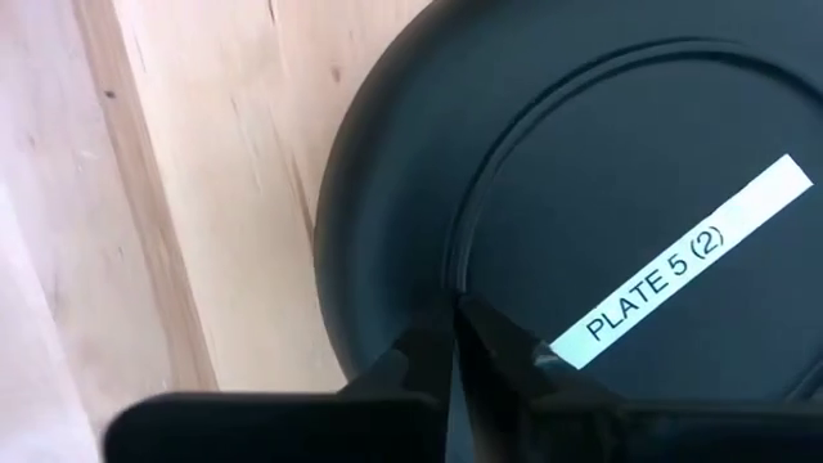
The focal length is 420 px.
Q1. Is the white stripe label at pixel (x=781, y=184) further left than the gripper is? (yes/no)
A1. no

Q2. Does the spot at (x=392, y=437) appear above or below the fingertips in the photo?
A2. below

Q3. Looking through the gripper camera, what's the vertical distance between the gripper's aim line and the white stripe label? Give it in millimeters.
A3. up 26 millimetres

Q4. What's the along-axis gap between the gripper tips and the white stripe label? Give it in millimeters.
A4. approx. 23 millimetres

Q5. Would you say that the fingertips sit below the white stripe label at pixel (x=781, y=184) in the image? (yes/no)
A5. yes

